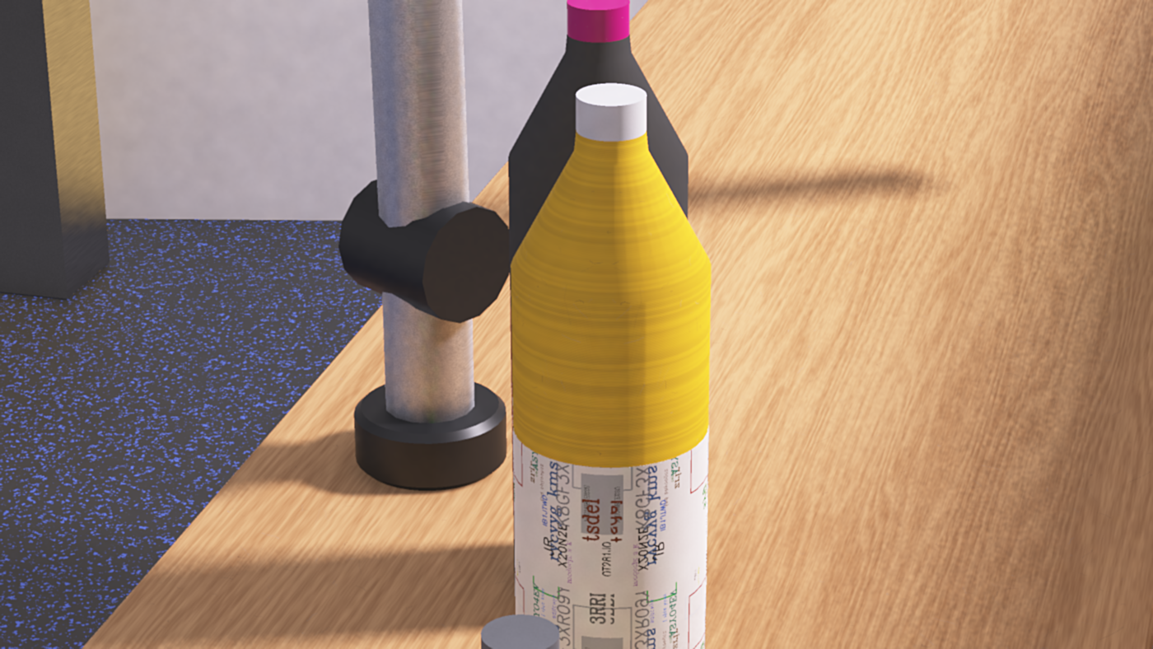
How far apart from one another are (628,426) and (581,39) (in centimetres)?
21.1

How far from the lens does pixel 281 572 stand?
4.626 feet

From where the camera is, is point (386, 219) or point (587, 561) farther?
point (386, 219)

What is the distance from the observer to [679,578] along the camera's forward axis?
1208mm

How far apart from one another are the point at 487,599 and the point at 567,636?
0.579 feet

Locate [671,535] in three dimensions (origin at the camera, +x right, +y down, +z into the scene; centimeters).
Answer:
(4.2, 9.4, 119.6)

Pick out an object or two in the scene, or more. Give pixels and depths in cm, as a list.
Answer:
- bottle (612, 395): 115.9 cm

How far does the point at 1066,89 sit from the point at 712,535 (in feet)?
2.704

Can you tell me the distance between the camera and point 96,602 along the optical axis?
10.780 ft

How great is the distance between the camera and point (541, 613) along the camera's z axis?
121.6 cm

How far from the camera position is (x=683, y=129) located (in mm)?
2058

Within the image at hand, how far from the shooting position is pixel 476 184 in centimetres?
444.6

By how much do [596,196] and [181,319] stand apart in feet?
9.874

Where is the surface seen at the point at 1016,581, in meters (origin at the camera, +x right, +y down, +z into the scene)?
(0.228, 0.134, 1.398)

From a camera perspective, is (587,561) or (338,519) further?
(338,519)

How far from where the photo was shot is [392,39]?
1409 mm

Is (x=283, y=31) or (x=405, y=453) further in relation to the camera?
(x=283, y=31)

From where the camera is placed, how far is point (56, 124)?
13.325 feet
